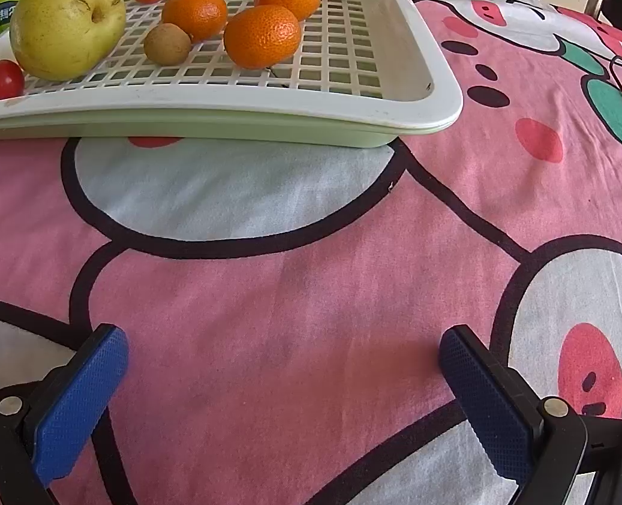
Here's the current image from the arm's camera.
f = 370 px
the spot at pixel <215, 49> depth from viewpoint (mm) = 190
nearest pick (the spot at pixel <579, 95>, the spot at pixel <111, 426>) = spot at pixel <111, 426>
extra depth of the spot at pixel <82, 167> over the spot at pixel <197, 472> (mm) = 57
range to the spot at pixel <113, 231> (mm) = 132
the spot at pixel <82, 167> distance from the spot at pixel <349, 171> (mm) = 126
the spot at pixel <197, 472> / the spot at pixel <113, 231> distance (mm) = 95
